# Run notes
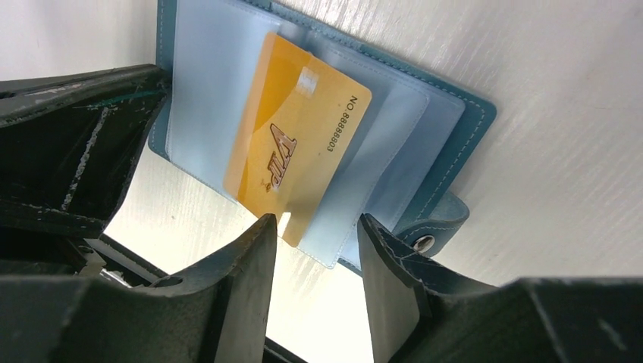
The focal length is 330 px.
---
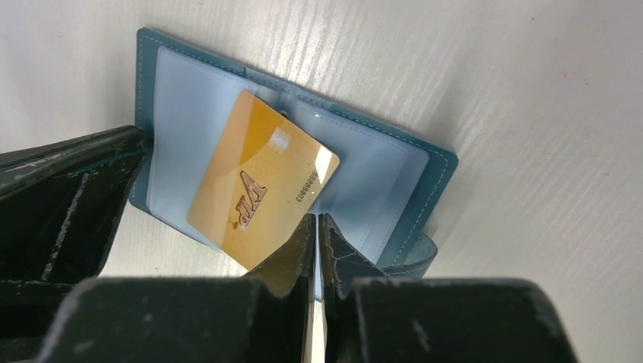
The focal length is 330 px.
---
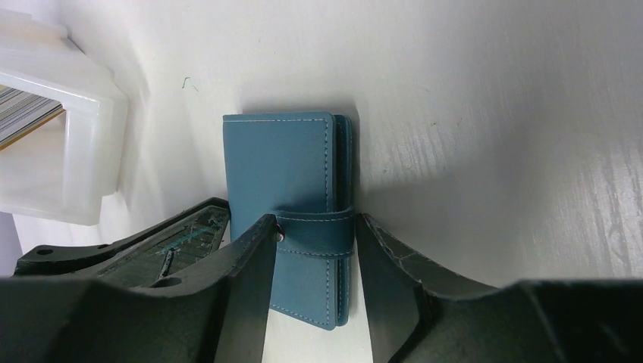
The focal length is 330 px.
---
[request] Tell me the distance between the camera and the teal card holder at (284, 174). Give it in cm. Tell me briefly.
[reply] It's about 15.6 cm away.
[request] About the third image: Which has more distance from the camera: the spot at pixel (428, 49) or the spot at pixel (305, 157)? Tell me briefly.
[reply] Looks like the spot at pixel (305, 157).
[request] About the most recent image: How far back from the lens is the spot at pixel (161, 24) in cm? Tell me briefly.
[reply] I'd estimate 22.0 cm.
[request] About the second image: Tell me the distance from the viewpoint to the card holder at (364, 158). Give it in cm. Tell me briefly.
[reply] 14.5 cm from the camera.
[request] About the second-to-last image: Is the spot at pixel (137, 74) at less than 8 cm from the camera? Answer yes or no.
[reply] No
